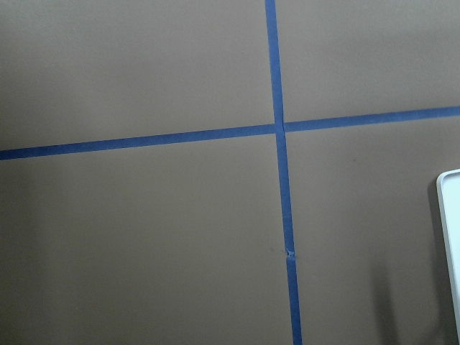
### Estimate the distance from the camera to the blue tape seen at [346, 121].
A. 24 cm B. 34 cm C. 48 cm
B

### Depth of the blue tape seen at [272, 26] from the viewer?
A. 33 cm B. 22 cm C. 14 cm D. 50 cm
A

